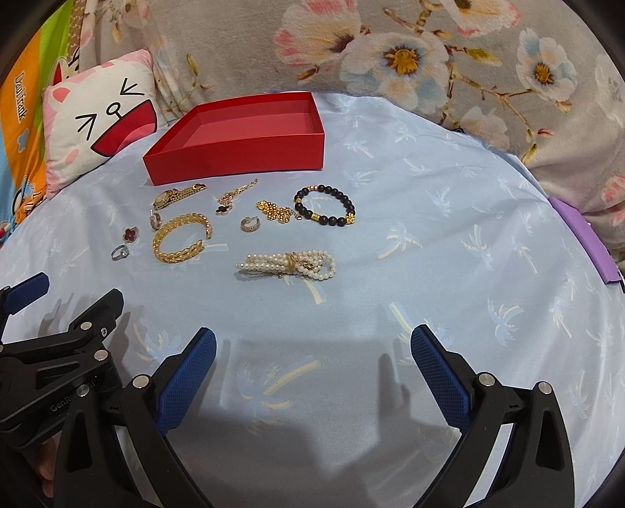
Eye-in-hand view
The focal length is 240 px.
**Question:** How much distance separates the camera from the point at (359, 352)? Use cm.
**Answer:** Roughly 13.5 centimeters.

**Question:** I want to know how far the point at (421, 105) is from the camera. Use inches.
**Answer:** Roughly 15.2 inches.

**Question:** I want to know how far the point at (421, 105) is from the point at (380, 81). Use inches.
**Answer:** Roughly 3.9 inches.

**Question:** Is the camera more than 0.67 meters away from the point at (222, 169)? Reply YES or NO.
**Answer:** NO.

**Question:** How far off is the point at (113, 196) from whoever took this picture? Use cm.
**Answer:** Roughly 25.9 centimeters.

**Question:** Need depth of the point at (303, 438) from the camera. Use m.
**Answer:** Roughly 0.099 meters.

